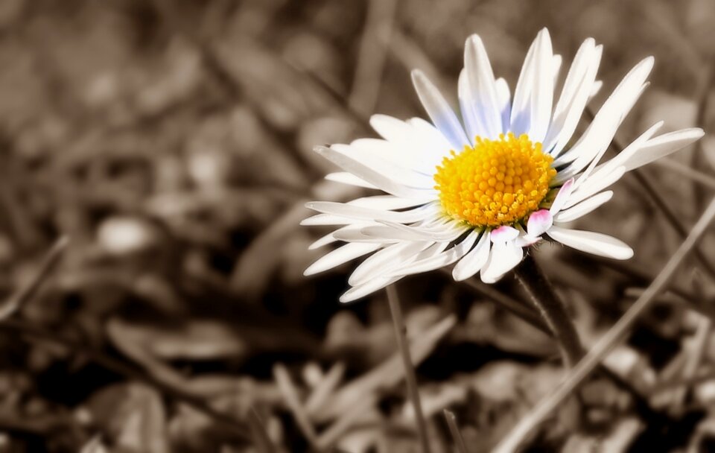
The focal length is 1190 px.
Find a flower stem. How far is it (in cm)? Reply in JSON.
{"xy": [550, 309], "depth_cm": 7.7}
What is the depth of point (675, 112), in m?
0.11
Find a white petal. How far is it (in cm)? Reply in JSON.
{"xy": [371, 213], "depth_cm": 7.7}
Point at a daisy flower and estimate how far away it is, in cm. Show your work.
Location: (484, 172)
Opposite edges: (311, 246), (701, 130)
Size in the image = √((701 − 311)² + (246 − 130)²) = 407 px
Real size ≈ 2.7 cm
Depth = focal length × real size ÷ size in the image = 1190 × 2.7 ÷ 407 = 7.9 cm
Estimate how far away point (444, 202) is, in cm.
8.1
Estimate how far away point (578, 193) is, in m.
0.07
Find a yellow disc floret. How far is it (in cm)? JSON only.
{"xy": [494, 180], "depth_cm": 7.9}
